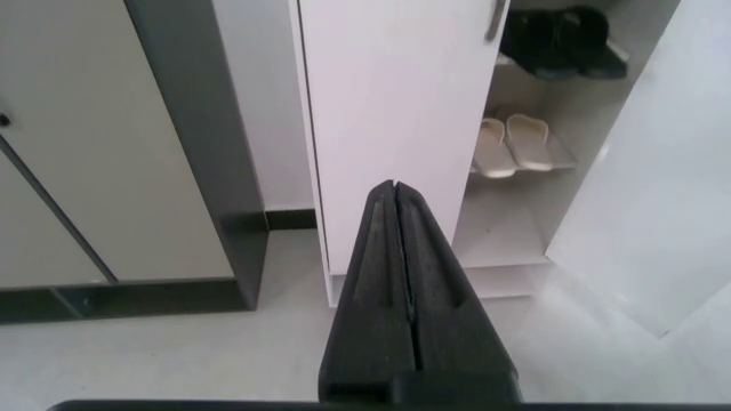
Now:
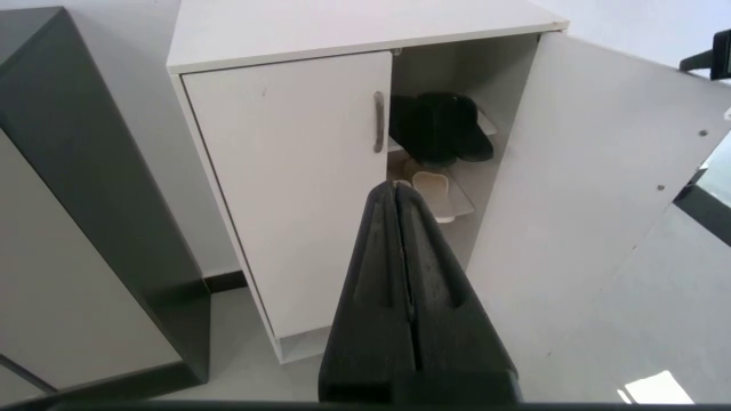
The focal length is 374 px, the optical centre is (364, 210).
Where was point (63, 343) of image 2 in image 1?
[127, 227]
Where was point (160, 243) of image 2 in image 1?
[231, 153]
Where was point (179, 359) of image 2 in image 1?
[231, 275]
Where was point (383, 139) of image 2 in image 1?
[497, 29]
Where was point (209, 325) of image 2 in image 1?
[264, 258]
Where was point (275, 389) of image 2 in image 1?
[321, 332]
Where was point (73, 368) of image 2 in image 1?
[133, 259]
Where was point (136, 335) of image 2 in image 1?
[194, 235]
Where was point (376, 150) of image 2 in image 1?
[488, 38]
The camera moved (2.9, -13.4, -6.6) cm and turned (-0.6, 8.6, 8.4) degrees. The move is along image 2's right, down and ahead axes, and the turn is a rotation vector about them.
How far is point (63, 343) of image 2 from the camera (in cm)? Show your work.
Match in image 1: (127, 227)
Lens distortion: small
Without the rotation = (127, 227) rotated by (0.6, -8.6, -8.4) degrees = (45, 268)
Parallax in y = 268 − 343 = -75 px
Pixels from centre = 268 − 210 = 58 px
Depth = (focal length × move down − pixels from centre × move ahead) / parallax = (374 × (-13.4) − 58 × (-6.6)) / (-75) = (-5011.6 − (-382.8)) / (-75) = -4628.8 / (-75) = 61.7 cm
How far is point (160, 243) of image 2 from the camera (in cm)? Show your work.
Match in image 1: (231, 153)
Lens distortion: small
Without the rotation = (231, 153) rotated by (0.6, -8.6, -8.4) degrees = (156, 171)
Parallax in y = 171 − 243 = -72 px
Pixels from centre = 171 − 210 = -39 px
Depth = (focal length × move down − pixels from centre × move ahead) / parallax = (374 × (-13.4) − (-39) × (-6.6)) / (-72) = (-5011.6 − 257.4) / (-72) = -5269 / (-72) = 73.2 cm
